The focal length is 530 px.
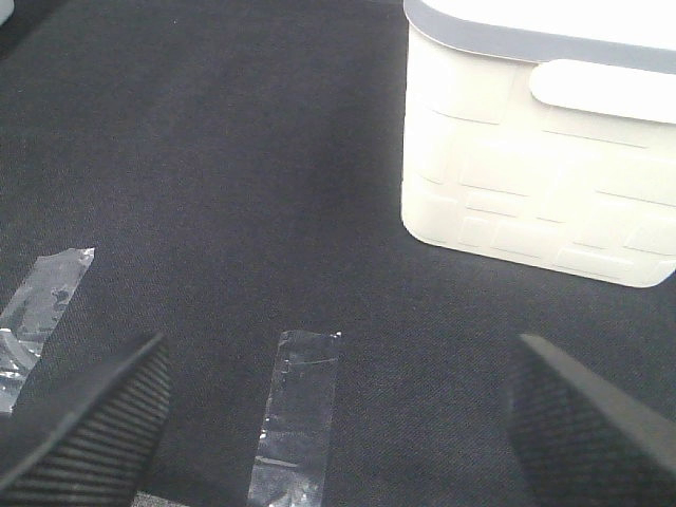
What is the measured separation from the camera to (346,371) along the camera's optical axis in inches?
14.23

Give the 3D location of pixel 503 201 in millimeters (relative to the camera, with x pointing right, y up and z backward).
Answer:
(112, 23, -359)

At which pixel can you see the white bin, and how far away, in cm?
(528, 180), 33.8 cm

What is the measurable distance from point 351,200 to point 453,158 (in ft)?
0.45

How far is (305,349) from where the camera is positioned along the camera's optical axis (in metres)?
0.37

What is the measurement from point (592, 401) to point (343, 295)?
0.32m

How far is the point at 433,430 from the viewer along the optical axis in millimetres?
336

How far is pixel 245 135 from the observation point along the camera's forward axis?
1.698 feet

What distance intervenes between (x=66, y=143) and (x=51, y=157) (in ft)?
0.07

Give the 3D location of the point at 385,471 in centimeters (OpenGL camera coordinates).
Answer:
(2.8, -14.3, -32.1)

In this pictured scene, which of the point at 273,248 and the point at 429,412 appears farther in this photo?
the point at 273,248

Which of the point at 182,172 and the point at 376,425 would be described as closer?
the point at 376,425

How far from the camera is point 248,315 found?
1.276ft

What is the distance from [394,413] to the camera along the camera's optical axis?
1.125ft

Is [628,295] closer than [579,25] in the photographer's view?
No

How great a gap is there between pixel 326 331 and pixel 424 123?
0.16m

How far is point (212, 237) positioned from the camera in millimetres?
436

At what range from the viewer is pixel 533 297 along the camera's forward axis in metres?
0.40
